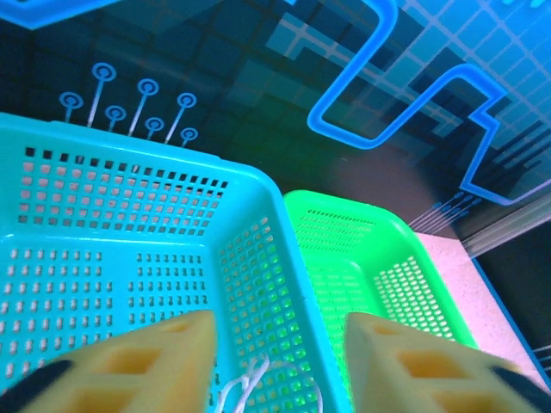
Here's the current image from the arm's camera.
1. Mirror this picture across its horizontal midline: is the green basket at (370, 266) now left or right of centre?
Right.
2. Seen through the back of a slide of this image, which side holds the teal basket at (131, 234), right or left?
Right.
